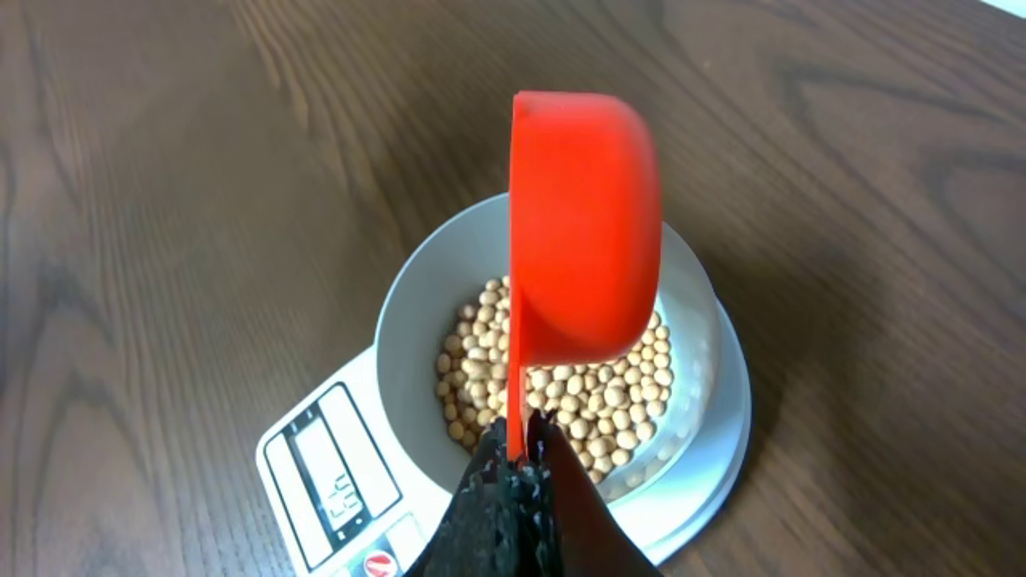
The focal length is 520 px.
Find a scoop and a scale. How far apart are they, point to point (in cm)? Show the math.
Scoop: pixel (585, 210), depth ≈ 9.5 cm
Scale: pixel (358, 504), depth ≈ 23.4 cm
Difference across the image ≈ 13.9 cm
Depth difference = 23.4 - 9.5 = 13.9 cm
Straight-line distance = sqrt(difference across the image^2 + depth difference^2) = sqrt(13.9^2 + 13.9^2) = 19.7 cm
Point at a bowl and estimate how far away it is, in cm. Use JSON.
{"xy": [460, 257], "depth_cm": 21.6}
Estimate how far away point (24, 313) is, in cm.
37.1
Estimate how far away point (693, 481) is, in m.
0.19
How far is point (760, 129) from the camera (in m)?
0.29
